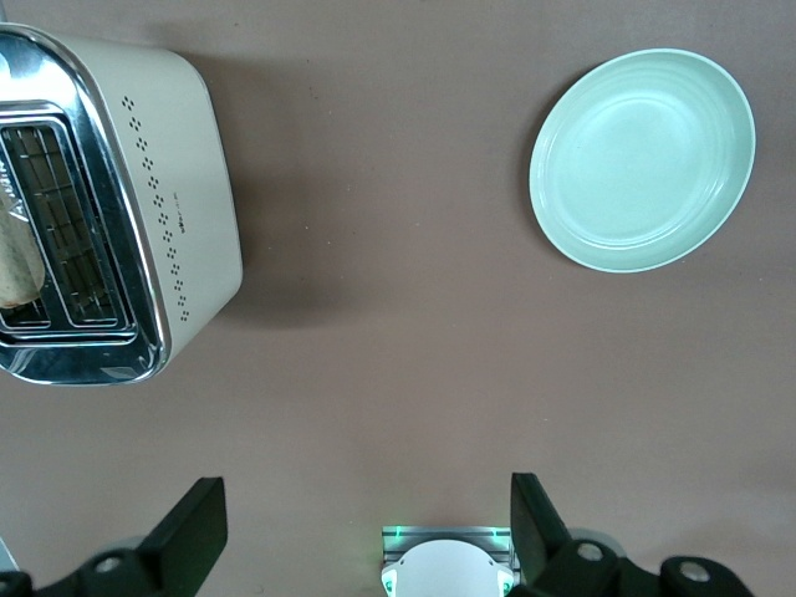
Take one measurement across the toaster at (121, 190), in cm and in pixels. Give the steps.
Actual span ≈ 25.2 cm
Edges: (121, 44), (121, 382)
Apparent span = 382 − 44 = 338 px
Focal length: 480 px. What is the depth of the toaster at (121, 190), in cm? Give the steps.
Depth = focal length × actual span / apparent span = 480 × 25.2 / 338 = 35.8 cm
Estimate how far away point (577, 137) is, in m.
0.446
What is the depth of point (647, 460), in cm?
60.3
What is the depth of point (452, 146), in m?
0.462
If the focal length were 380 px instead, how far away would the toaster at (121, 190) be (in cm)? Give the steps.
Depth = focal length × actual span / apparent span = 380 × 25.2 / 338 = 28.3 cm
